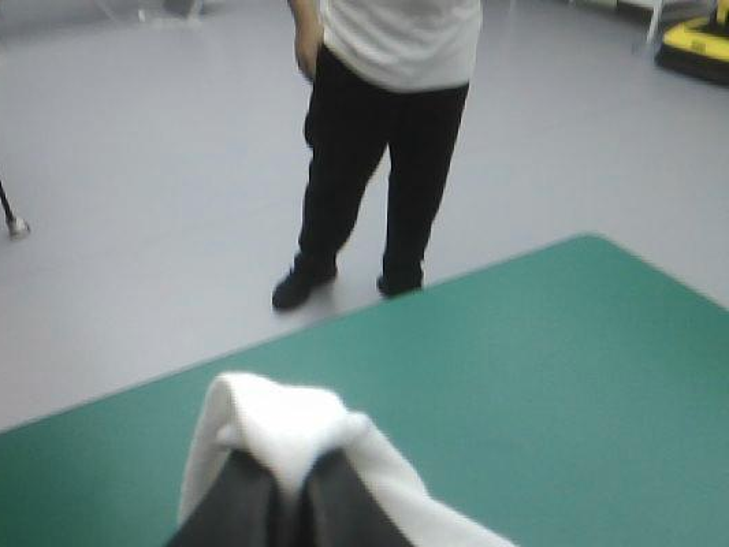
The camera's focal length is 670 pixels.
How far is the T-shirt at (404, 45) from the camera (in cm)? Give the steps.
Actual size ≈ 33.2 cm
Edge pixels: (327, 45), (476, 45)
Apparent size = 476 − 327 = 149 px
Depth = focal length × actual size ÷ apparent size = 670 × 33.2 ÷ 149 = 149.3 cm
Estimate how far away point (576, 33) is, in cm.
427.0
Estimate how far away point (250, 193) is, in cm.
281.5
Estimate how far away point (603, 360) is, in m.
0.823
